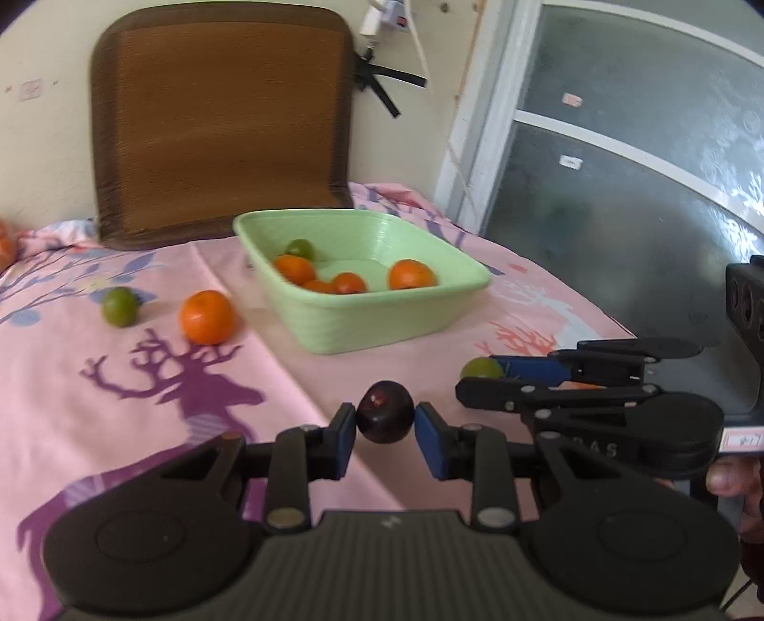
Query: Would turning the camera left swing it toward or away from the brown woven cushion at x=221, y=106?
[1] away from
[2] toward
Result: 2
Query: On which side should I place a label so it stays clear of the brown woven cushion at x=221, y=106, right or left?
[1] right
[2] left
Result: 1
